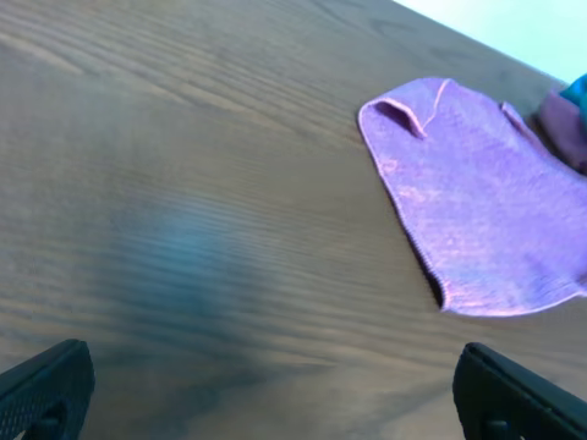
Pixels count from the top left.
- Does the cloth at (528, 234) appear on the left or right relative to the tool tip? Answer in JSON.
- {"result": "right"}
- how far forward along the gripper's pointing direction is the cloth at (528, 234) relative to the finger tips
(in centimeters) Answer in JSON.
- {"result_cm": 27.3}
